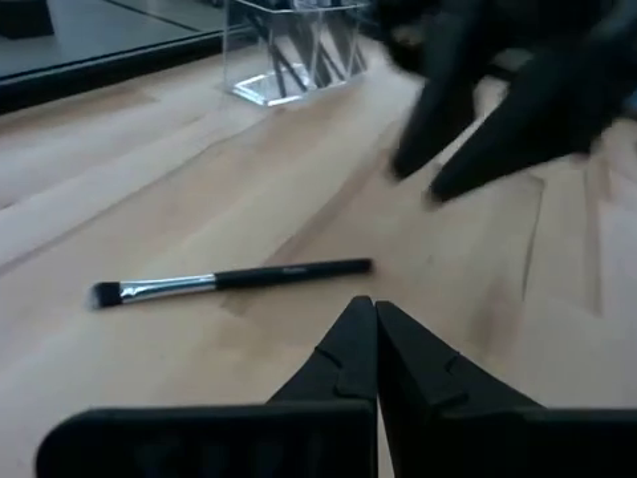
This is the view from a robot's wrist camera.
Query: Is pixel (425, 380) nearer to the point the photo was taken from than pixel (311, 136)? Yes or no?
Result: yes
Query: Find the depth of pixel (463, 86). Tell me briefly.
Result: It's roughly 20.1 cm from the lens.
Query: I need to know: is pixel (52, 48) over 500 cm from the camera? Yes or no?
Result: no
Query: Give the 3D distance separating pixel (307, 237) and pixel (12, 33). Tell me briefly.
Result: ~329.4 cm
Query: From the camera, how far is pixel (211, 332)? Tell me briefly.
Result: Looks like 18.8 cm.
